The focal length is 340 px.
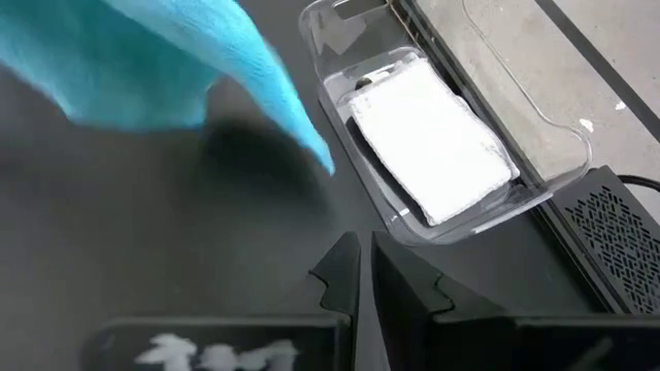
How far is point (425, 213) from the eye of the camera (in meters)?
0.34

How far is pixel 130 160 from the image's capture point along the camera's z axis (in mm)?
384

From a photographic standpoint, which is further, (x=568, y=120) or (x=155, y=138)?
(x=568, y=120)

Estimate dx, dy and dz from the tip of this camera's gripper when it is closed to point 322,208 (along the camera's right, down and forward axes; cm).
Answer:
(-2.2, 0.5, 25.5)

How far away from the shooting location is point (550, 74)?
1456mm

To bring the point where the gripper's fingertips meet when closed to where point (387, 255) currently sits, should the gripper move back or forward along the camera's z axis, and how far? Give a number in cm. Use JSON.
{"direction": "back", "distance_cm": 2.6}

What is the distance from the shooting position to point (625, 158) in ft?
4.38

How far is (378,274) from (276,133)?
32.3cm

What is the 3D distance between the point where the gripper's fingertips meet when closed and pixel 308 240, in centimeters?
25.0

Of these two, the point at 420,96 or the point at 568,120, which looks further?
the point at 568,120

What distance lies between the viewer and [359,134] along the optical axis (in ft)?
1.28

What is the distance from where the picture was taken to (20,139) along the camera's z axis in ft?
1.29

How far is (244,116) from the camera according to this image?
0.40 m

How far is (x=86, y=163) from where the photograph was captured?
15.09 inches

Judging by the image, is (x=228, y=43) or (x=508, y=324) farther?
(x=228, y=43)

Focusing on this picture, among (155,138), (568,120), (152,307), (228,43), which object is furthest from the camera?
(568,120)

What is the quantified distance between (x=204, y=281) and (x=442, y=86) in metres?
0.33

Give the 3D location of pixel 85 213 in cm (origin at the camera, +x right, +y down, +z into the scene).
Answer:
(-27.5, 2.9, 36.5)

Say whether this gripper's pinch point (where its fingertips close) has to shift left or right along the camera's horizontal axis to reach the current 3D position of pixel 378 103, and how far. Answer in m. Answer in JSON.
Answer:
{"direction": "right", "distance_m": 0.038}

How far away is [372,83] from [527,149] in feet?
0.58

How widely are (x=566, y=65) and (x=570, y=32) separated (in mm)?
191

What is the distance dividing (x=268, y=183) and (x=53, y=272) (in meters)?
0.24

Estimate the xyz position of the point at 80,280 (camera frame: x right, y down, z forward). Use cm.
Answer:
(-26.3, 9.8, 34.4)

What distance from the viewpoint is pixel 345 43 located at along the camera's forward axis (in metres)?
0.43

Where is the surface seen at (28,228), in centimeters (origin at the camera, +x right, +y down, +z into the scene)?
(-33.4, 4.5, 36.1)

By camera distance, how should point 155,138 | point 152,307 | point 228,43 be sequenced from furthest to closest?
point 155,138, point 152,307, point 228,43

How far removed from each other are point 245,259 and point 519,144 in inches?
12.46
